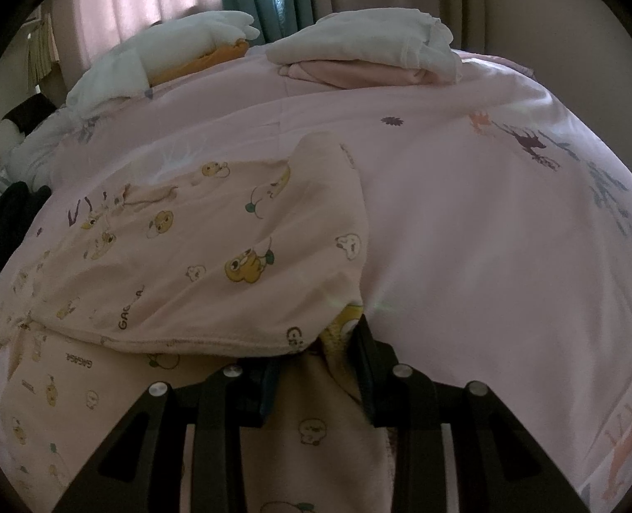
Depth estimate for the spot at <362, 403>, please.
3.0 inches.
How far is the spot at <462, 167> from where the picture was taken?
6.8 inches.
Between the spot at <362, 403> and the spot at <462, 167>, how far is it?
7.3 inches.
At what distance from the camera does the spot at <153, 227> appear?
6.6 inches.
